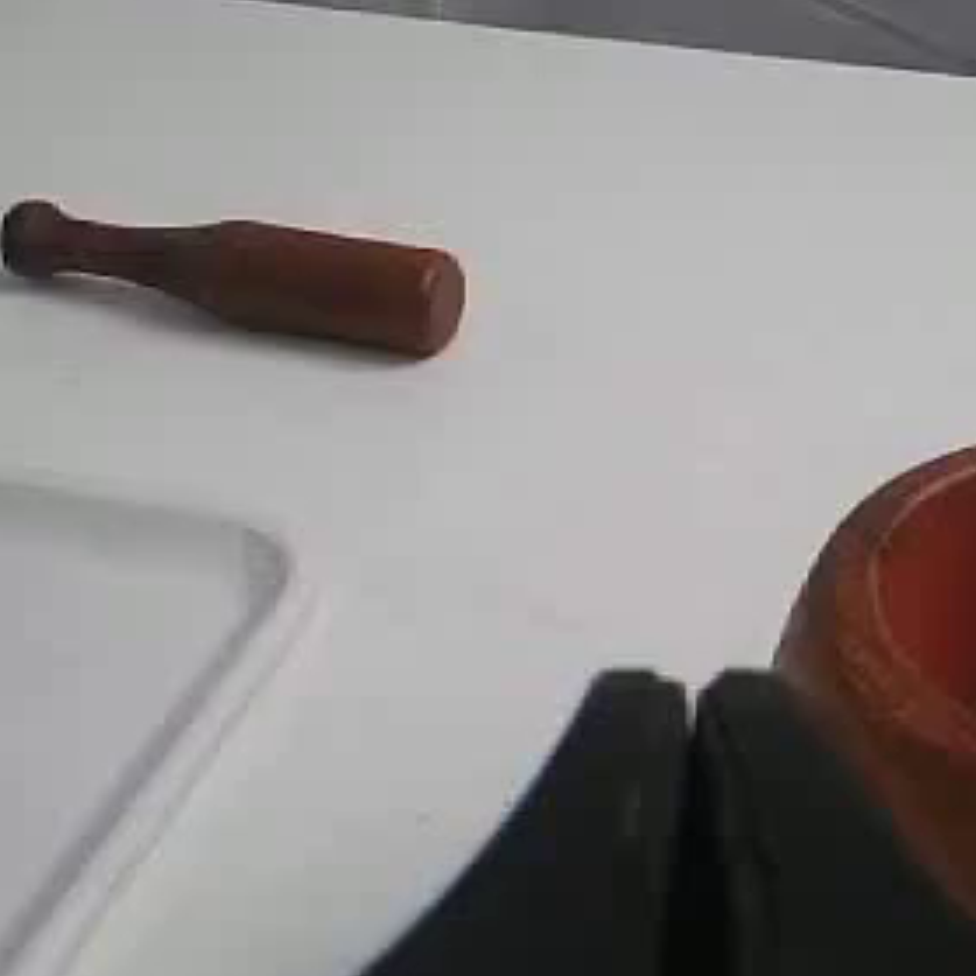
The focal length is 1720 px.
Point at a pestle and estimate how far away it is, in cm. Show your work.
Position in the image: (236, 274)
Edges: (2, 235), (461, 311)
Span in the image = √((461 - 2)² + (311 - 235)²) = 465 px
True span ≈ 14.8 cm
Depth = focal length · true span / span in the image = 1720 · 14.8 / 465 = 54.7 cm
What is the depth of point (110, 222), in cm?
58.4
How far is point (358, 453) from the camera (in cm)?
47.0
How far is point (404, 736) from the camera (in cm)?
37.9
